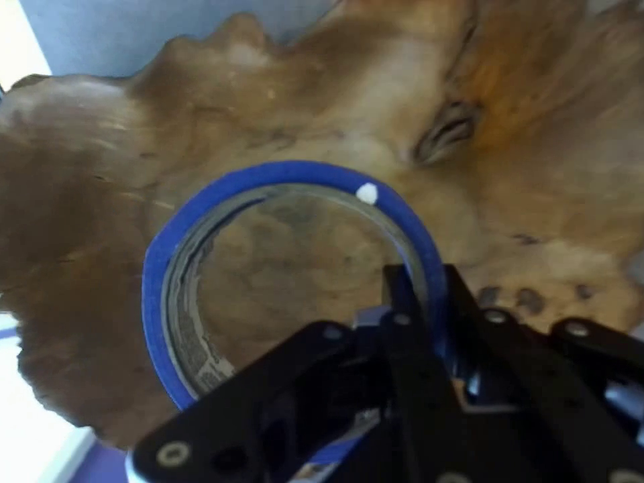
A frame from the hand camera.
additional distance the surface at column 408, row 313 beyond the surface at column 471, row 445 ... 5 cm
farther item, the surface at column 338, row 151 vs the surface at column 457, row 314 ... the surface at column 338, row 151
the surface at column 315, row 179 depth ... 15 cm
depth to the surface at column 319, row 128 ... 20 cm
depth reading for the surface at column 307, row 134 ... 20 cm
